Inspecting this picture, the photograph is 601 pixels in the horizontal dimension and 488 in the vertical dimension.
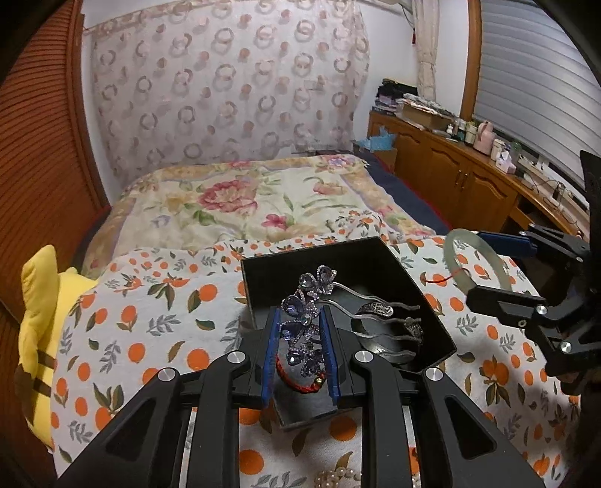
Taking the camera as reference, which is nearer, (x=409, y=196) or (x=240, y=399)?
(x=240, y=399)

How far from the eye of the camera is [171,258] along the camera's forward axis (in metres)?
0.499

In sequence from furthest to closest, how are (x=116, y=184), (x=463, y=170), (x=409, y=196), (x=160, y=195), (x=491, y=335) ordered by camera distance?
(x=116, y=184) → (x=463, y=170) → (x=409, y=196) → (x=160, y=195) → (x=491, y=335)

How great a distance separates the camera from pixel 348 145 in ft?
6.324

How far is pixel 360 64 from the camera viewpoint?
4.749 feet

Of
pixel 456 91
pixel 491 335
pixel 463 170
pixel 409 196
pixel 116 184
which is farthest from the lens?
pixel 116 184

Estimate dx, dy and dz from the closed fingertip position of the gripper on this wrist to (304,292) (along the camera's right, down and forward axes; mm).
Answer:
(3, -13, 6)

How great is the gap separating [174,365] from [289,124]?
78.13 inches

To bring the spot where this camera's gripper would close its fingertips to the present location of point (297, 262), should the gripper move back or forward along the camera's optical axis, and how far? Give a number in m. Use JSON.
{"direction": "forward", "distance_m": 0.066}

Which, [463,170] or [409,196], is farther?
[463,170]

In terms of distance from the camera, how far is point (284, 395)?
0.501 ft

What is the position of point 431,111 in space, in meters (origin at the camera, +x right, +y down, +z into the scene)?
(0.921, -1.012, 1.192)

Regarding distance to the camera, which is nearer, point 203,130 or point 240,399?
point 240,399

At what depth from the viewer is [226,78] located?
131.3 centimetres

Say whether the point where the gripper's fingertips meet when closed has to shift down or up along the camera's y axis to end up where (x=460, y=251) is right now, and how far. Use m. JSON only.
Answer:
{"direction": "up", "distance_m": 0.041}

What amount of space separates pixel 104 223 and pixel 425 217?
1361 mm

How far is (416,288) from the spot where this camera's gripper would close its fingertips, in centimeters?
9.9

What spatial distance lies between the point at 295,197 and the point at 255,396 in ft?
3.025

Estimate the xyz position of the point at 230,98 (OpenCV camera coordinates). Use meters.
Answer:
(-0.542, -1.228, 1.438)

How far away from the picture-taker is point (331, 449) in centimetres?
12.4

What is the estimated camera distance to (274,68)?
4.486 ft

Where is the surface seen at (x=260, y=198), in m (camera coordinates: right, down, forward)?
(-0.165, -0.232, 0.917)

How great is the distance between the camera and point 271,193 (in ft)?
3.124

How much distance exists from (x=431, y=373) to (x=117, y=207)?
1.164 metres

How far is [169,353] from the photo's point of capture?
17.0 centimetres

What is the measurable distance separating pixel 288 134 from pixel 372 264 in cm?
191.2

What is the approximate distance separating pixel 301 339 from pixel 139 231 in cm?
81.5
